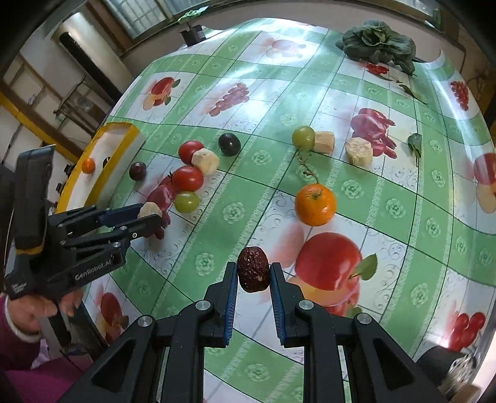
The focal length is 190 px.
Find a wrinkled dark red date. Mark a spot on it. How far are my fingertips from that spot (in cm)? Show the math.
Where the fingertips would meet: pixel (251, 272), depth ≈ 12.9 cm
Wrinkled dark red date: pixel (253, 269), depth ≈ 11.1 cm
Ahead = object depth - fingertip depth = 11.1 - 12.9 = -1.8 cm
Right of the fingertips ≈ 0.1 cm
Down from the fingertips ≈ -0.7 cm
Distance = sqrt(ahead^2 + right^2 + down^2) = sqrt((-1.8)^2 + 0.1^2 + (-0.7)^2) = 1.9 cm
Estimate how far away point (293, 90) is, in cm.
23.3
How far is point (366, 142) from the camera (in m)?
0.161
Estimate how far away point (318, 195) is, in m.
0.142
